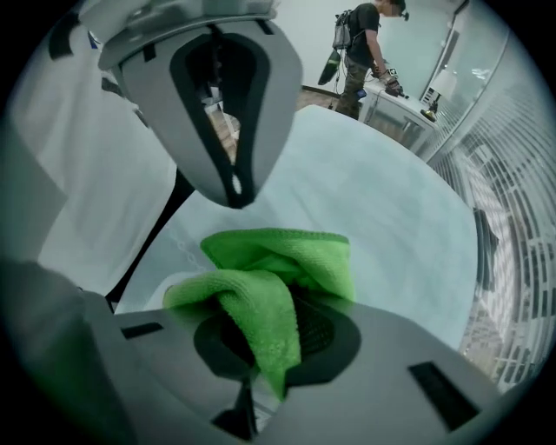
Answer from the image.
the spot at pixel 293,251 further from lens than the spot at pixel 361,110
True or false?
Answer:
false
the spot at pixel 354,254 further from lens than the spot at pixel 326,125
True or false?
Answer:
false
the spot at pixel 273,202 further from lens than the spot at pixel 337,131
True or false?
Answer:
false
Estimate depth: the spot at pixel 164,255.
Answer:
The depth is 16.3 cm.
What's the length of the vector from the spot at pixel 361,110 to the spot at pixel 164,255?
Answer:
Close to 137.7 cm.
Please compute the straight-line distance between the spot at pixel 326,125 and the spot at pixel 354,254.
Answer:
About 29.2 cm apart.
